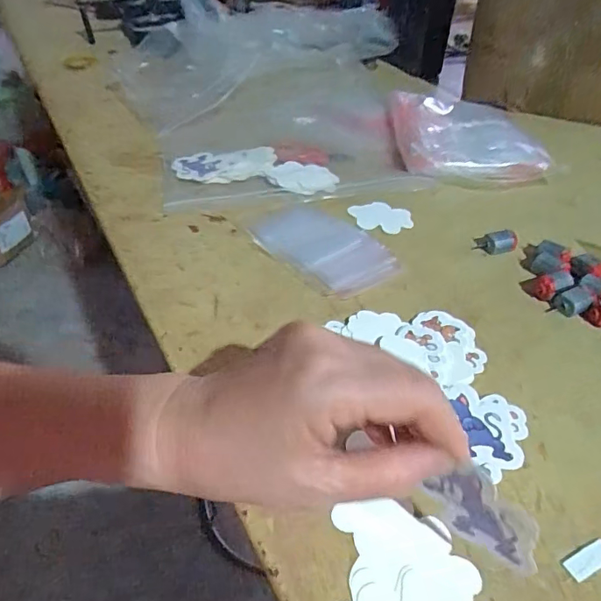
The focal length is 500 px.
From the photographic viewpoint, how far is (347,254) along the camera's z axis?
1.420ft

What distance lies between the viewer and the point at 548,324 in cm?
38.6

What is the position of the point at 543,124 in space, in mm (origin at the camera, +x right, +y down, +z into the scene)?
(354, -256, 722)

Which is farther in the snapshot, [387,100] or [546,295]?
[387,100]

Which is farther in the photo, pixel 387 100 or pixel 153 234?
pixel 387 100

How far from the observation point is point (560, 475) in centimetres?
28.9

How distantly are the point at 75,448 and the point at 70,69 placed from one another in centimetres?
78.1

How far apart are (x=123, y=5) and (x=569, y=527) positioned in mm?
1059

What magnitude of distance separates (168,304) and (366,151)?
33.9 cm

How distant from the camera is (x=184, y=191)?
1.695 ft

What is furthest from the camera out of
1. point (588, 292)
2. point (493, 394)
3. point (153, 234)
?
point (153, 234)

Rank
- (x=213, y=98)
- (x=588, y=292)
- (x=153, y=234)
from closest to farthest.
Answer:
(x=588, y=292) < (x=153, y=234) < (x=213, y=98)

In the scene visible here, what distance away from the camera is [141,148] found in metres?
0.608

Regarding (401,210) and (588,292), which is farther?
(401,210)

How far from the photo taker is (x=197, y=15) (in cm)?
76.9

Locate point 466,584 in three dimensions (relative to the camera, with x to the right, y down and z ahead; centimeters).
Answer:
(8.2, 14.0, 24.4)

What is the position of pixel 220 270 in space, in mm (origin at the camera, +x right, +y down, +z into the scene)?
(-68, -26, 420)

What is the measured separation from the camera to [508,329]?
14.98 inches

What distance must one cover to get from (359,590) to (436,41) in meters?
0.918

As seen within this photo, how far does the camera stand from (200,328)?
37.3cm

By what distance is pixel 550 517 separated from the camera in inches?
10.63

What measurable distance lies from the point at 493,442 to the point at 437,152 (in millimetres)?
344

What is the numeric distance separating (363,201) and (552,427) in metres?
0.286
